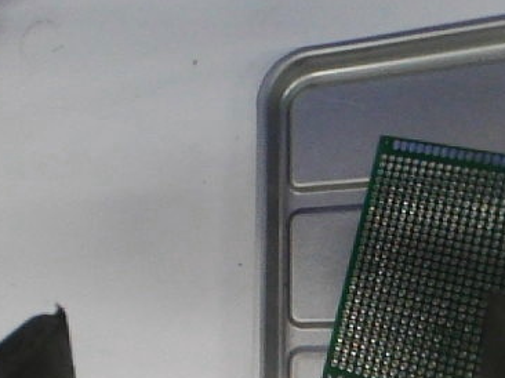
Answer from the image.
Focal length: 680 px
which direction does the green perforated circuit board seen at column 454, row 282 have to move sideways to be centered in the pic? left
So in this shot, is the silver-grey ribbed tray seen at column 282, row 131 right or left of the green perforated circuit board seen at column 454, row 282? left
